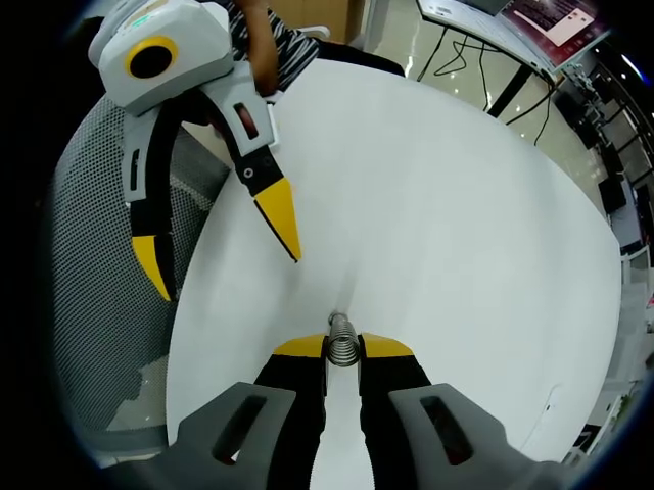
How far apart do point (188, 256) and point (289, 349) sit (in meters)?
0.194

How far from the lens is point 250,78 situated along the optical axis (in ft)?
0.310

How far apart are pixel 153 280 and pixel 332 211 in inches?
6.58

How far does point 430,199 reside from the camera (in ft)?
0.703

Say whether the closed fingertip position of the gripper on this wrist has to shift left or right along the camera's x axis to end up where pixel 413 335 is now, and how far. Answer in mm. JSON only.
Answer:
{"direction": "right", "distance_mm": 69}

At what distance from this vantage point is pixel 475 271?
0.196 m

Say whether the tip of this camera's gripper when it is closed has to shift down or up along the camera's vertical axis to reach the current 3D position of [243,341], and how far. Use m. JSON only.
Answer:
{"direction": "down", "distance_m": 0.031}

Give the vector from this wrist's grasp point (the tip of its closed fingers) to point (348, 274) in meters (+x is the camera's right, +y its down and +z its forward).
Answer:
(0.009, -0.033, 0.068)

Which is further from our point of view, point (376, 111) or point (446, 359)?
point (376, 111)

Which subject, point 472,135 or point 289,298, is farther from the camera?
point 472,135

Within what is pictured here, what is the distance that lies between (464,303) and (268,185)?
0.208 m

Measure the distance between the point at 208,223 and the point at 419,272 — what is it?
0.724 feet

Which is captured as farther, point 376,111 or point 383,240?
point 376,111

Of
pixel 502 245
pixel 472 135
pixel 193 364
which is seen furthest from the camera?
pixel 472 135

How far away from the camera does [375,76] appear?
0.878ft

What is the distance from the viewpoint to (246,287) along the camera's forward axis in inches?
7.39

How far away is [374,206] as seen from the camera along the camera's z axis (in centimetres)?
21.0

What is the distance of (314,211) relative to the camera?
20.7cm

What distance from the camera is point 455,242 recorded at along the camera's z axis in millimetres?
203

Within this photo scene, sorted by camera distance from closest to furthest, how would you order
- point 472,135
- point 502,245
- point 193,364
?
1. point 193,364
2. point 502,245
3. point 472,135

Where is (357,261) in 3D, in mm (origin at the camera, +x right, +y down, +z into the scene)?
(20, 18, 196)

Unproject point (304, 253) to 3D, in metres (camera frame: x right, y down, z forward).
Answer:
(-0.028, 0.010, 0.197)

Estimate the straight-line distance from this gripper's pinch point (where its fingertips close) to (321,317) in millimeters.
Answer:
59

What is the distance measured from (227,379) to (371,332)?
0.150 meters

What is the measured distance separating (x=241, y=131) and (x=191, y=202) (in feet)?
0.463

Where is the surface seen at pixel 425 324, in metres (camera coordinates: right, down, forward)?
(0.086, 0.077, 0.182)

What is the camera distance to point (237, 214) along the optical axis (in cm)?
20.6
